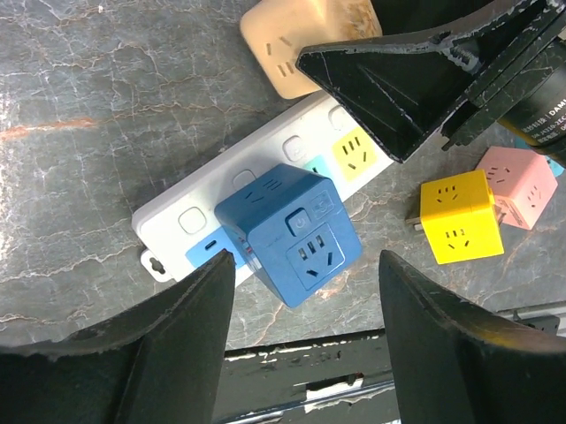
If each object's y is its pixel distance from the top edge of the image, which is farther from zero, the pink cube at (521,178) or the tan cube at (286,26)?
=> the pink cube
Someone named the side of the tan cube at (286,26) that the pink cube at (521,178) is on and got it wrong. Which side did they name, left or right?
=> left
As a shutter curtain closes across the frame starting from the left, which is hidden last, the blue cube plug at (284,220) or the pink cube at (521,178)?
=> the pink cube
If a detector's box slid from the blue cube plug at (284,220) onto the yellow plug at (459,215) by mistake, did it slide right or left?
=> right
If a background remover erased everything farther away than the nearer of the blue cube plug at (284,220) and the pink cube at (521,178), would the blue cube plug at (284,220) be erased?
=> no
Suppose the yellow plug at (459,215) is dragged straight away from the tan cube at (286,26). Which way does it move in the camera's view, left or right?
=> right
